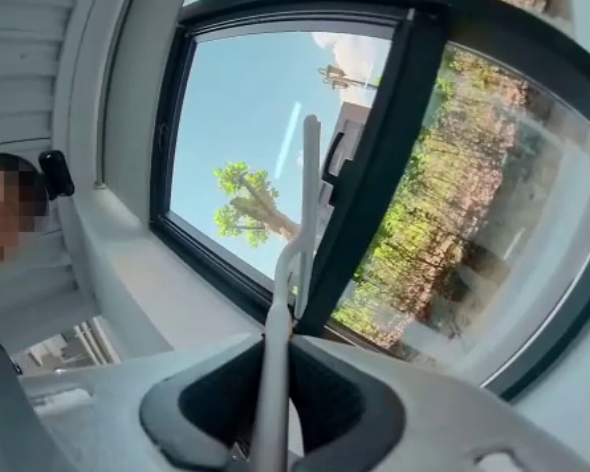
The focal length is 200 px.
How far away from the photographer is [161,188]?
27.91 inches

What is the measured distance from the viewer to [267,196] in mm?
582

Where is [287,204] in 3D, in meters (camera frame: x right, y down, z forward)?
(-0.022, -0.088, 0.560)

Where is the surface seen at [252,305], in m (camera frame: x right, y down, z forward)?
(-0.128, 0.215, 0.587)

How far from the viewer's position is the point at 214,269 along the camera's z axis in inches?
25.34

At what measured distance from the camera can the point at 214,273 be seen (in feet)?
2.099

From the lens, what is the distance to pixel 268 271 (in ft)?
2.112

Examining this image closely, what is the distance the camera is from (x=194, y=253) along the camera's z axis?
67.8cm

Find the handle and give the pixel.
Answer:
(306, 228)

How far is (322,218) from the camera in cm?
49.6

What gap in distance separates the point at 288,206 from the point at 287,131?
0.203 metres

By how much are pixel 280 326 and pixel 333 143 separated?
45.0 centimetres

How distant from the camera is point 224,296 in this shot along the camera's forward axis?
0.617m
